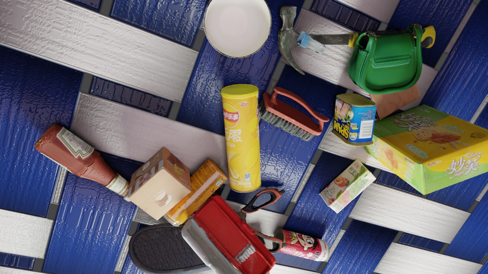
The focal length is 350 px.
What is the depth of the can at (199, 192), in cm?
72.6
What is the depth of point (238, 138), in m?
0.67
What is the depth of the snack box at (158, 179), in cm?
69.4
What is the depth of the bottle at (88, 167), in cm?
67.6
